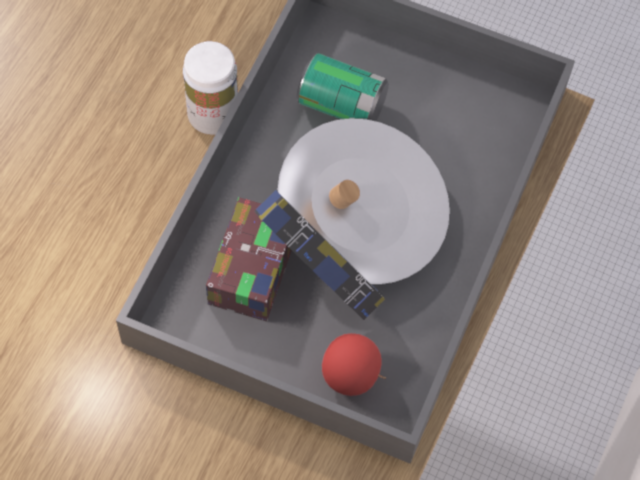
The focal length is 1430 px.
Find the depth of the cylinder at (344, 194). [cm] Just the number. 186
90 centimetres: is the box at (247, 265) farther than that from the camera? Yes
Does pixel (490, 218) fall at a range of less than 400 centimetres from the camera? Yes
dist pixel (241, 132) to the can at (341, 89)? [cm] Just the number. 16
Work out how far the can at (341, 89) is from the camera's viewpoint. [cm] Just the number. 194
